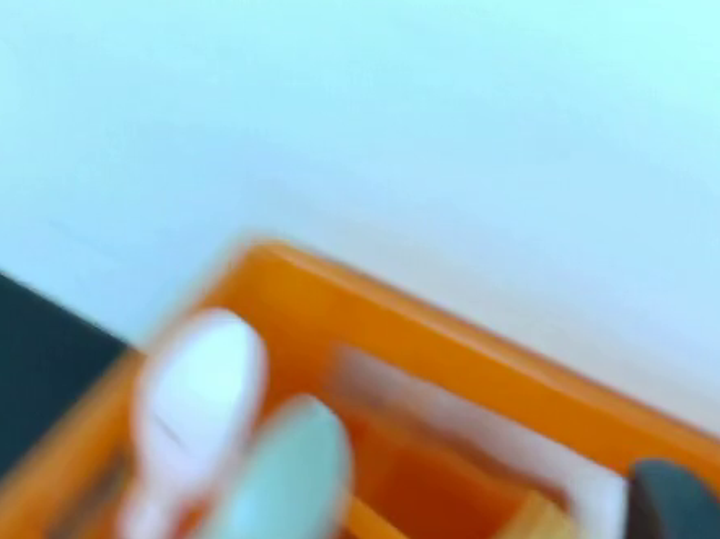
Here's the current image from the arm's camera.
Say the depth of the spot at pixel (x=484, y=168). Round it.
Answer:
~31 cm
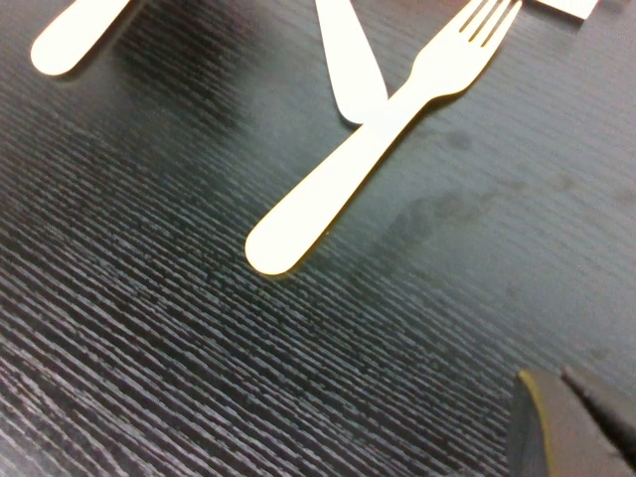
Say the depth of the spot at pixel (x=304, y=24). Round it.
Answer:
~29 cm
